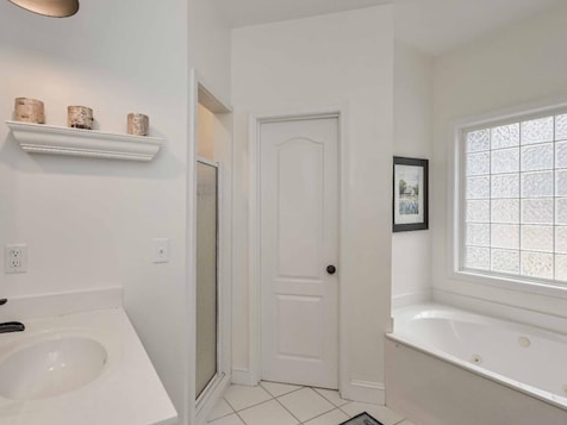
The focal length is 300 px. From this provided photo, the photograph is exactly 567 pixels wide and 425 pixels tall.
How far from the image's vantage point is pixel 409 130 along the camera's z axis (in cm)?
281

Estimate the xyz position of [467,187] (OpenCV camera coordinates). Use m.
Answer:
(1.63, -0.22, 2.87)

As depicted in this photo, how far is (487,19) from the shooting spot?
8.01ft

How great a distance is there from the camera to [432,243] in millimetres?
2960

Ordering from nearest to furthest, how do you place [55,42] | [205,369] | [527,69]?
[55,42], [205,369], [527,69]

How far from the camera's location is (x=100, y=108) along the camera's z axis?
1420 mm

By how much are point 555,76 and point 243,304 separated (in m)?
2.79

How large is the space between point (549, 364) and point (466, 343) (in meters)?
0.47

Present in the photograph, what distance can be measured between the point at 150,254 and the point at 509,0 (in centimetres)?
290

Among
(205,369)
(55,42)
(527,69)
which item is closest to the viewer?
(55,42)

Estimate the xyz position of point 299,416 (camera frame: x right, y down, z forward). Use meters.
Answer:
(0.09, 1.35, 1.97)

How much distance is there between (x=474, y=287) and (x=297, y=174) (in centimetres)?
181

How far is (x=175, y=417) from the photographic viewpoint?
710mm

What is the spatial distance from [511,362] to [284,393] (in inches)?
65.8

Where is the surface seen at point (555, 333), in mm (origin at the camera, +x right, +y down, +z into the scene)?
(1854, 842, 2252)

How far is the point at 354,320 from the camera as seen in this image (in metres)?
2.20

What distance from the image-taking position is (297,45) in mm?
2276

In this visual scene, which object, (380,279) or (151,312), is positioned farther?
(380,279)

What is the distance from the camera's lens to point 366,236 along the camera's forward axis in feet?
7.19

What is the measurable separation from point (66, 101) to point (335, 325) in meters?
2.22

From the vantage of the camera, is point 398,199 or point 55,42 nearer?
point 55,42

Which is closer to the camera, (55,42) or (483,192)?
(55,42)

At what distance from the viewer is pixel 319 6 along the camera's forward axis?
7.09 feet
